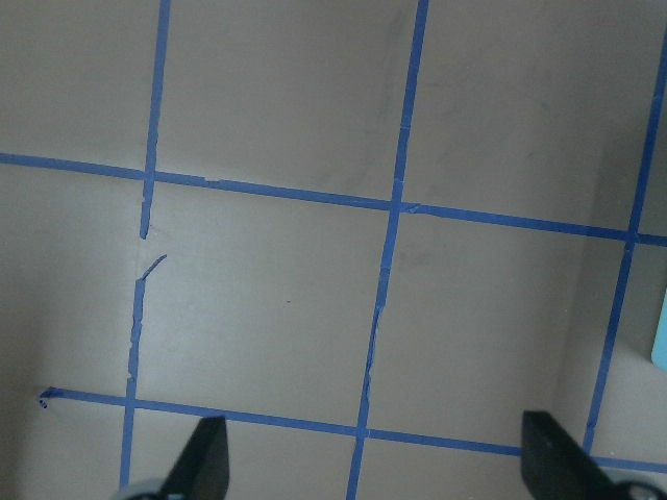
[request] Camera distance of pixel [582, 69]? (in centimetres)
[reply] 46.2
[request] Please tell me the depth of pixel [80, 479] as seen from the camera. (in centimetres)
[reply] 52.4
[request] quick q: pixel [310, 72] under 30 cm from the cam? Yes or no?
[reply] No
